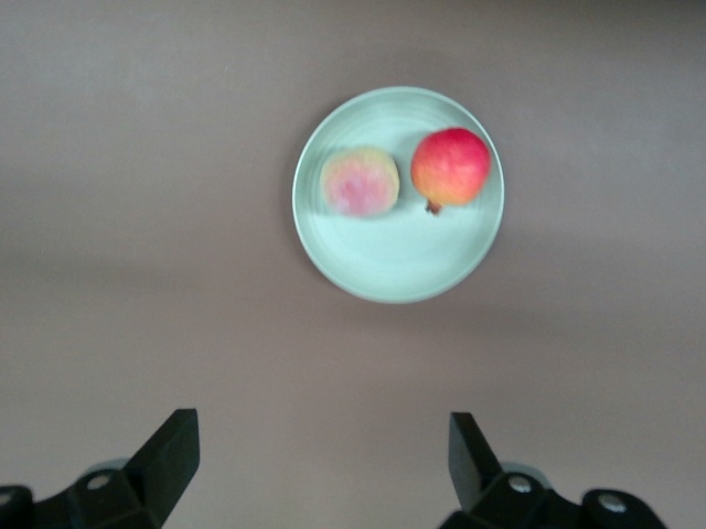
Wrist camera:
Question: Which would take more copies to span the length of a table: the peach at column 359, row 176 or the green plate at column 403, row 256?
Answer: the peach

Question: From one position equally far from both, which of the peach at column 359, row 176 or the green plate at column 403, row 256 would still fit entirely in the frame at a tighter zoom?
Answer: the peach

